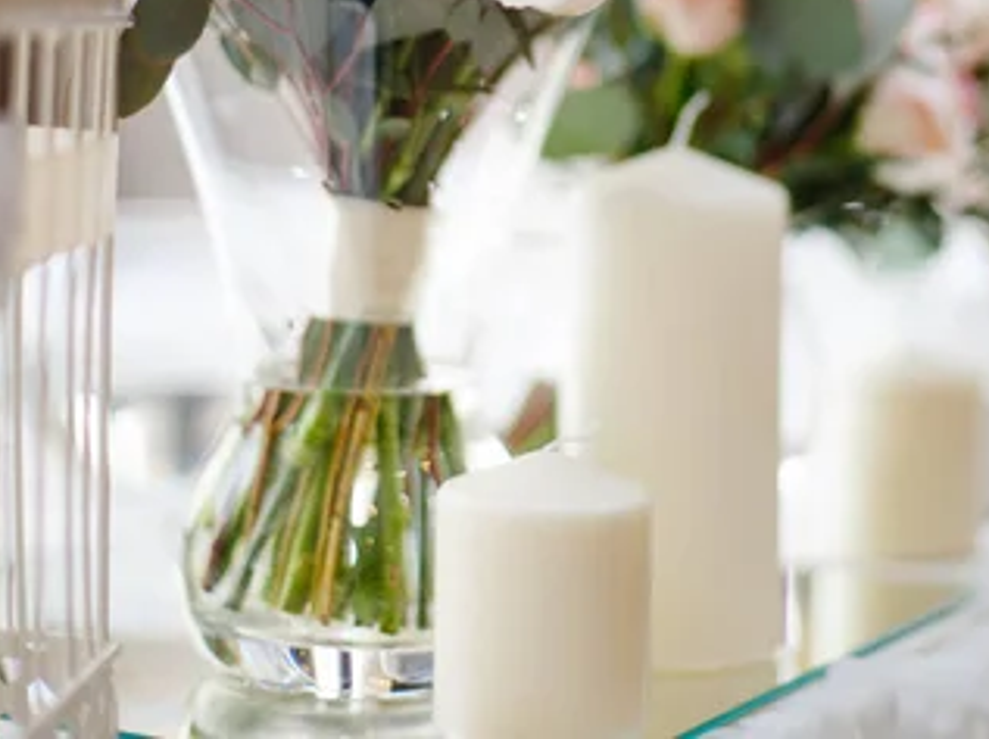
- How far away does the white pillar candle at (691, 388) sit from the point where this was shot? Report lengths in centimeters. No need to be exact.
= 116
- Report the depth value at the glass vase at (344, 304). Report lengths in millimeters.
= 1081
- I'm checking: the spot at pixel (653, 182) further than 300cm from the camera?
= No.
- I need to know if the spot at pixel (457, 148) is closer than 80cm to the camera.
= No.
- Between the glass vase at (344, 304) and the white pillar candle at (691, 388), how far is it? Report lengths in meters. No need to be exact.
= 0.15
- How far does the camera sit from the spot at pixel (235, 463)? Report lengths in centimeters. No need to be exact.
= 108
